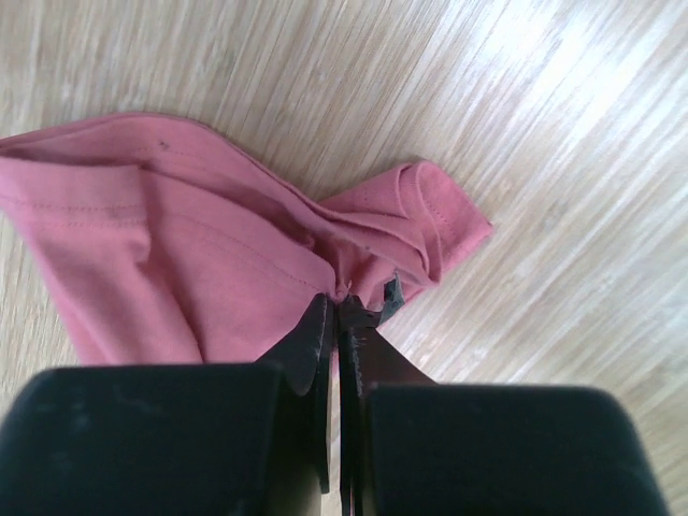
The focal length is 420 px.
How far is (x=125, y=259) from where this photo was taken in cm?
16.8

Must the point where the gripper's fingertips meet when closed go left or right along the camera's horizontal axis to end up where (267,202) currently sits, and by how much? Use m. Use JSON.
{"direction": "left", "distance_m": 0.029}

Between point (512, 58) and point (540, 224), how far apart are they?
65 millimetres

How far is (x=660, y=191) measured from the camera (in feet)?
0.522

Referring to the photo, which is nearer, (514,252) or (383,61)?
(383,61)

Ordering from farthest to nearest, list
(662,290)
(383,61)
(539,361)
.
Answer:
(539,361) > (662,290) > (383,61)

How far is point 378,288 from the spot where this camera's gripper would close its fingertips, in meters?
0.025

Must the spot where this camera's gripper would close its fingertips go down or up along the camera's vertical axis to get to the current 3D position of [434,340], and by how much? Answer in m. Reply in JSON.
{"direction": "down", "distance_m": 0.022}

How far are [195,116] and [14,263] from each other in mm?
132

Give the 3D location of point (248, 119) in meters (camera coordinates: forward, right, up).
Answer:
(0.167, -0.039, 0.055)

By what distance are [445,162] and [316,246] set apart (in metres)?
0.061

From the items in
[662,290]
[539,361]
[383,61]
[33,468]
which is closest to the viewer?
[33,468]

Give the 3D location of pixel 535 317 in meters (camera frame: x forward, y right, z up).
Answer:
(0.189, 0.086, -0.027)

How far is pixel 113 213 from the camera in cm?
16.1

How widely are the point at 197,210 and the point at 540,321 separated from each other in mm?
158

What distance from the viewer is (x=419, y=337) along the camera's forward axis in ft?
0.662

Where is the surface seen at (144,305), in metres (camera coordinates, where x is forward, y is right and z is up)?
(0.173, -0.083, -0.020)

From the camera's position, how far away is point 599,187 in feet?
0.529

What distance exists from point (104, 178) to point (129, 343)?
68mm

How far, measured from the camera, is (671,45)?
0.139m

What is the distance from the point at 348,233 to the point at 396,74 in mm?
61

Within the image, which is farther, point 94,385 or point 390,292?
point 390,292

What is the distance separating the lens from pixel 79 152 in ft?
0.525

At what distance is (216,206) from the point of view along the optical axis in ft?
0.563

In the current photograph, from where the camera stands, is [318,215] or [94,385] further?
[318,215]

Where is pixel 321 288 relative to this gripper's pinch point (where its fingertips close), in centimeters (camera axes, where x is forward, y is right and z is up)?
(2.2, -0.7, 0.5)

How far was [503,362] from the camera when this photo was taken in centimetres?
20.2
